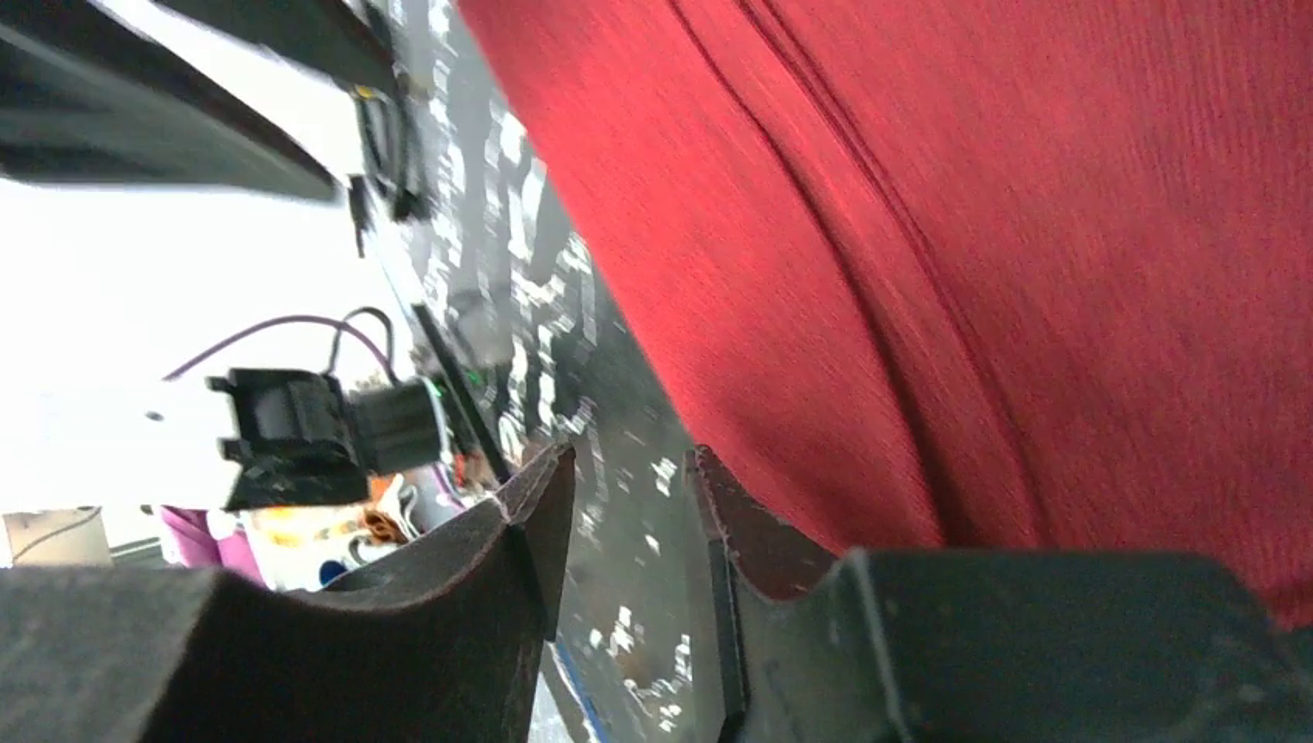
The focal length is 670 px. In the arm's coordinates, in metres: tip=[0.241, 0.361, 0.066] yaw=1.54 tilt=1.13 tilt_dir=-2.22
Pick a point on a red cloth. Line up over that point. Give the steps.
Red cloth: pixel (942, 209)
Where the gripper would land: (750, 425)
Error right in the picture ≈ 0.047 m
Error up in the picture ≈ 0.055 m
Picture right, in the arm's axes = (cos(yaw), sin(yaw)) = (cos(1.54), sin(1.54)) = (0.031, 1.000)
Picture up, in the arm's axes = (-sin(yaw), cos(yaw)) = (-1.000, 0.031)
Move = error right × picture right + error up × picture up = 0.047 × (0.031, 1.000) + 0.055 × (-1.000, 0.031) = (-0.054, 0.049) m
Target = tip + move = (0.241, 0.361) + (-0.054, 0.049) = (0.187, 0.410) m
Length of the move = √((-0.054)² + 0.049²) = 0.073 m
Lined up before moving (within 0.02 m)? 0.073 ≥ 0.02, so no
